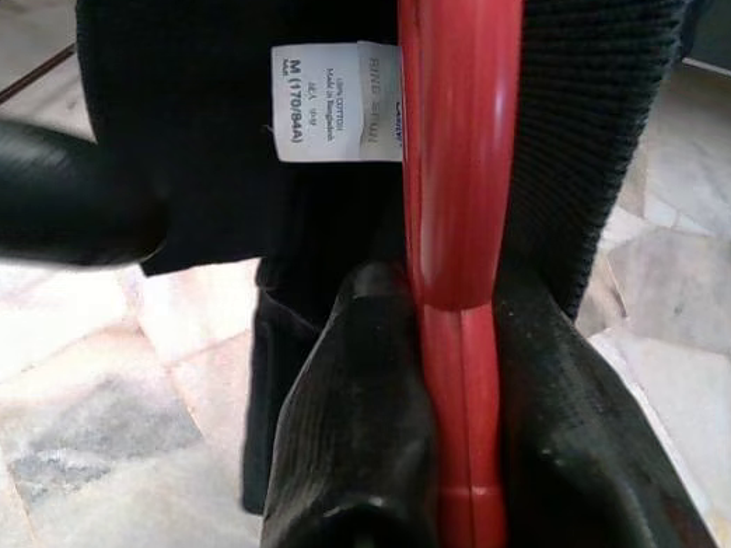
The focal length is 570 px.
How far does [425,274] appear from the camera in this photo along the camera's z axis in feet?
0.200

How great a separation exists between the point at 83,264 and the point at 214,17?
2.26 inches

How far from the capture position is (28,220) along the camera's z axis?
0.230 feet

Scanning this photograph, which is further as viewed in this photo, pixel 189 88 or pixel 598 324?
pixel 598 324

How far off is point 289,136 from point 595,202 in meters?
0.068

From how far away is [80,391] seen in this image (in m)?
0.830

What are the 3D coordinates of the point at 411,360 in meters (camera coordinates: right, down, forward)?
(0.005, 0.009, 0.062)

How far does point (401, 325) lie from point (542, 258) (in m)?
0.031

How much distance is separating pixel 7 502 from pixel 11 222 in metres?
0.844

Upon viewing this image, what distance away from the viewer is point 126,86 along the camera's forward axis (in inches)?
4.62

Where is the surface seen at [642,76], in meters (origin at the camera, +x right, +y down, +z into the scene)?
(0.032, -0.023, 0.069)

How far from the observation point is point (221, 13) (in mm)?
109

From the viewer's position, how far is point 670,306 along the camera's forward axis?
113.4 cm

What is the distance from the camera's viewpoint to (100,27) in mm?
113

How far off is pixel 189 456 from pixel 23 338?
0.338m

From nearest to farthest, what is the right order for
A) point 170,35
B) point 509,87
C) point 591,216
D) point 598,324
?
point 509,87 < point 591,216 < point 170,35 < point 598,324

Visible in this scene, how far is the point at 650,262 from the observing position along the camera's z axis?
1201 mm

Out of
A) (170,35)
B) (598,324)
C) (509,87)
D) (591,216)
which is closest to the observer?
(509,87)

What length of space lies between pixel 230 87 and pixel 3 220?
2.66 inches

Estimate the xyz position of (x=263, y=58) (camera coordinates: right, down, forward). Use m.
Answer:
(-0.022, -0.046, 0.122)

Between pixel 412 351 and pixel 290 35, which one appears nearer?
pixel 412 351

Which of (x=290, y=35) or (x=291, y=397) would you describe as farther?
(x=290, y=35)

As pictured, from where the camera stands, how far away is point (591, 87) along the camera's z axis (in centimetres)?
7.3
